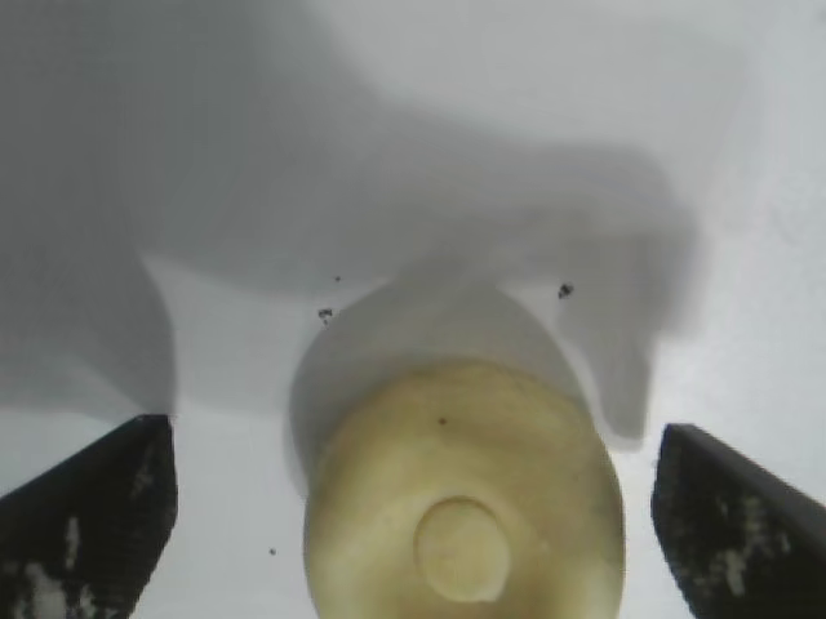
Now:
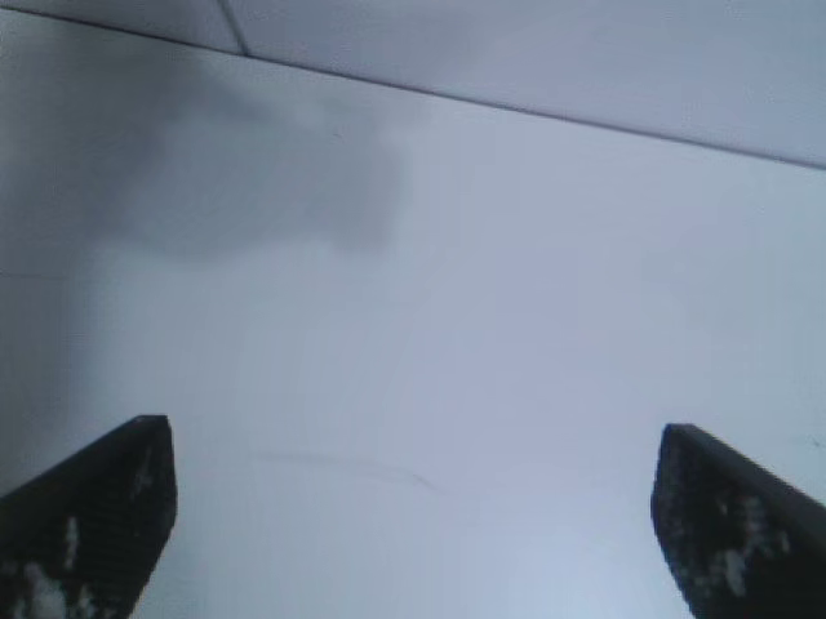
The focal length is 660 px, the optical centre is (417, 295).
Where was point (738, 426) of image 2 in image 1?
out of view
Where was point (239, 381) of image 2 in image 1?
out of view
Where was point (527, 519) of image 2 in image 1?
out of view
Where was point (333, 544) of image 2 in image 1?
[323, 25]
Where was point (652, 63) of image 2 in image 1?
out of view
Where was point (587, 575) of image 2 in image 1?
out of view
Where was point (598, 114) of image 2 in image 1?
out of view
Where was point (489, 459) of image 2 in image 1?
out of view
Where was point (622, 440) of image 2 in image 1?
out of view
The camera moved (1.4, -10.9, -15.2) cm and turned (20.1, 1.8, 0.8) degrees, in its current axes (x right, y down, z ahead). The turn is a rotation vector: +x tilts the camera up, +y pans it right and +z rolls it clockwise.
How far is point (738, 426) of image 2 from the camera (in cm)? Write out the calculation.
Same point in image 1: out of view, so can't triangulate
Estimated depth: about 29.4 cm
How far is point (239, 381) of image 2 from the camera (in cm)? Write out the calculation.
Same point in image 1: out of view, so can't triangulate
Estimated depth: about 29.0 cm
